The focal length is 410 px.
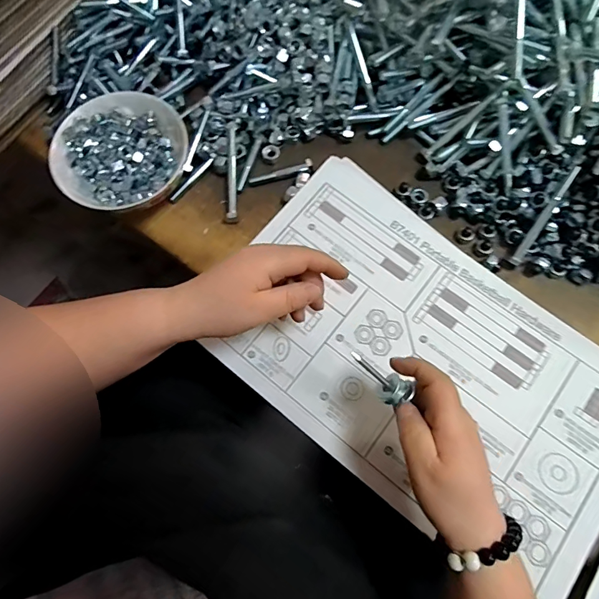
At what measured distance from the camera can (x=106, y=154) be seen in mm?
424

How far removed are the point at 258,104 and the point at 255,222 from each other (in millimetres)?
146

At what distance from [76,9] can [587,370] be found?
0.65 metres

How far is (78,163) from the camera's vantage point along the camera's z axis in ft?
1.37

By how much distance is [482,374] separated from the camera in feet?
1.21

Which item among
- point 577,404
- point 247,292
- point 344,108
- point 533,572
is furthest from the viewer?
point 344,108

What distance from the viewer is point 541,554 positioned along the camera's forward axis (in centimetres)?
32.1

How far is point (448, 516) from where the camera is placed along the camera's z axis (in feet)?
0.83

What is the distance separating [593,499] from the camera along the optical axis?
1.083ft

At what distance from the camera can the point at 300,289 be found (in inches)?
11.57

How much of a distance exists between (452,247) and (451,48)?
199 millimetres

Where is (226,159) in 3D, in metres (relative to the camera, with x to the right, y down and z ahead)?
(-0.079, -0.154, 0.450)

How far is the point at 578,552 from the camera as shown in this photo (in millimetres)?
318

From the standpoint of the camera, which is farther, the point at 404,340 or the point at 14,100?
the point at 14,100

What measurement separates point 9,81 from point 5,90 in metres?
0.01

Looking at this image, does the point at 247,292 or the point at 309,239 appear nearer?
the point at 247,292

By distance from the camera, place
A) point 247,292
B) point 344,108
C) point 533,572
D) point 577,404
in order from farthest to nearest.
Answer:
point 344,108 → point 577,404 → point 533,572 → point 247,292

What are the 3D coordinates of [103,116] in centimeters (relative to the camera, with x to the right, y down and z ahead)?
(-20.5, -19.2, 43.4)

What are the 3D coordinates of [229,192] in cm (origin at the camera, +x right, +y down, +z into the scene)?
(-7.6, -11.8, 45.1)

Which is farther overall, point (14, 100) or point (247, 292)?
point (14, 100)

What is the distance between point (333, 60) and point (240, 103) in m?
0.12

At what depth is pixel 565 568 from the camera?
0.32m

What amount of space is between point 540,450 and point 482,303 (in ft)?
0.44
